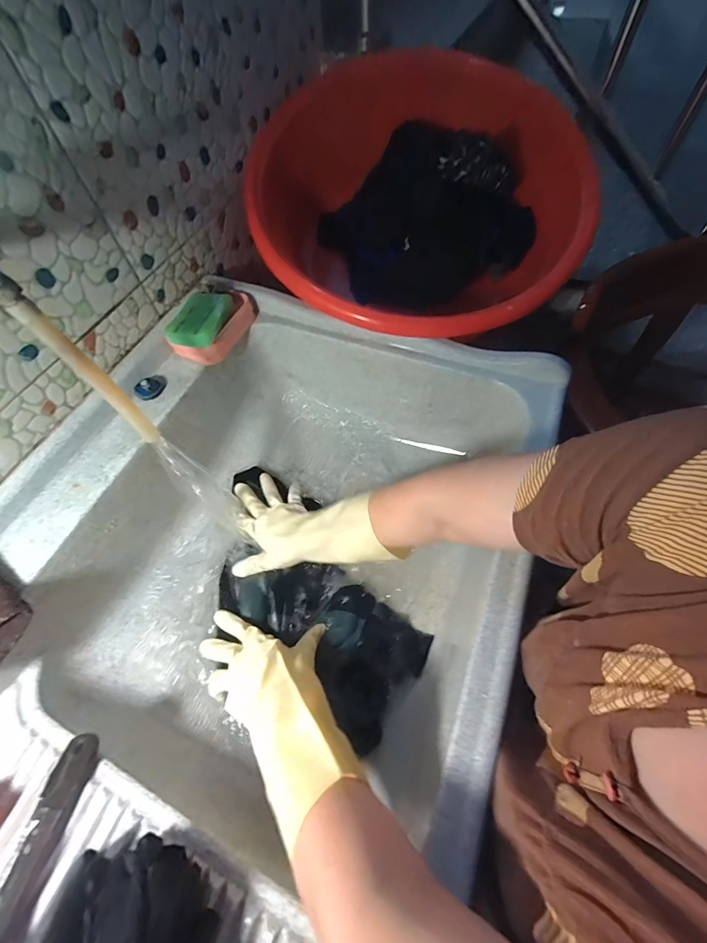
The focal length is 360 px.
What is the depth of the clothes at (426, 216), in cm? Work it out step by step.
Opposite edges: (317, 223), (536, 223)
Physical size ≈ 40.9 cm
Size in the image = 536 - 317 = 219 px
Depth = focal length · physical size / size in the image = 360 · 40.9 / 219 = 67.2 cm
